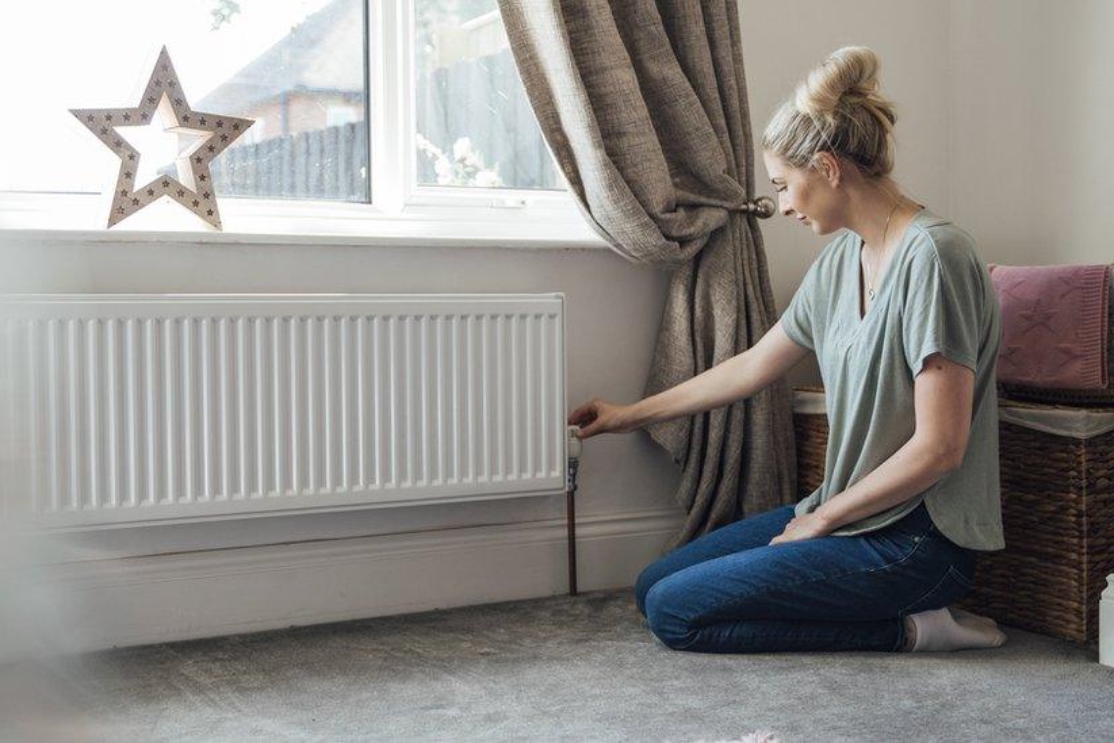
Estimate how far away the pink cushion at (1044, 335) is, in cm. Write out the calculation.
Endpoints: (1051, 265), (1051, 389)
Actual span ≈ 20.2 cm
Span in pixels = 389 - 265 = 124 px
Focal length ≈ 1180 px
Depth = focal length · actual span / span in pixels = 1180 · 20.2 / 124 = 192.2 cm
